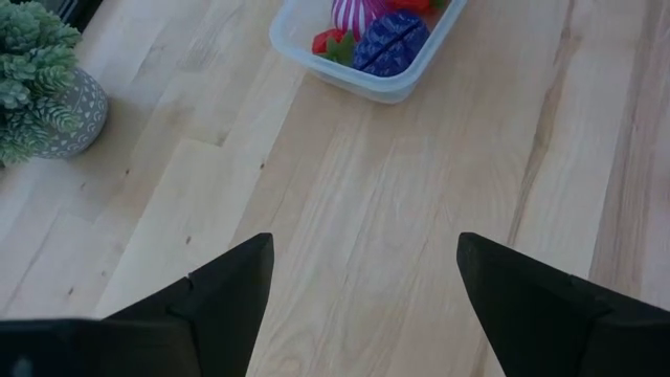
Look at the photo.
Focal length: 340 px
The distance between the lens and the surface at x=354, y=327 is 22.3 cm.
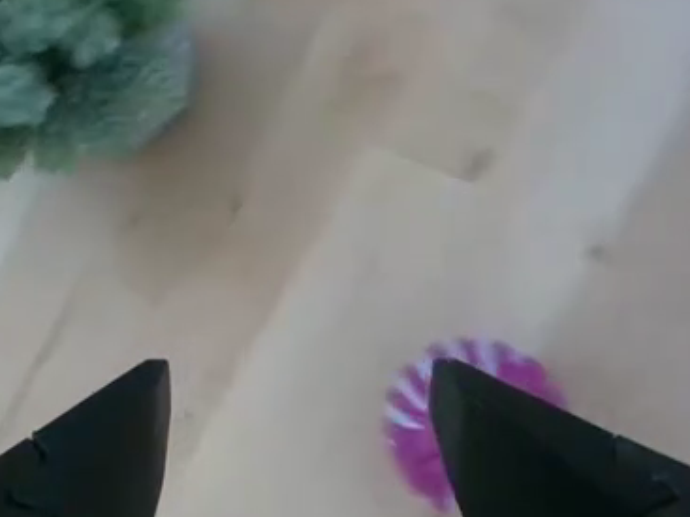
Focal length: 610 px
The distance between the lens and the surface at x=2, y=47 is 17.1 cm.
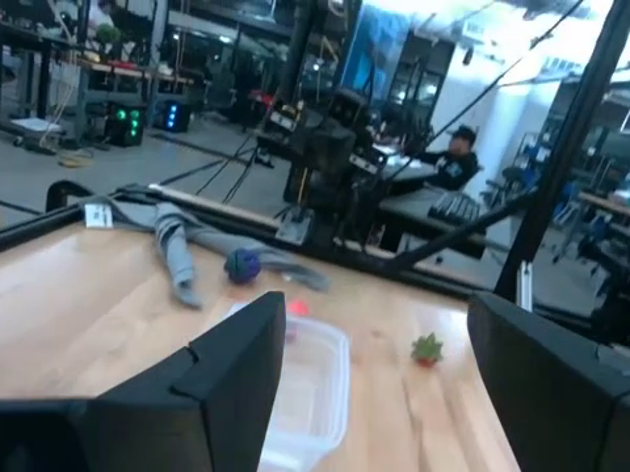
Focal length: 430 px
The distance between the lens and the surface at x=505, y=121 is 393.9 cm.
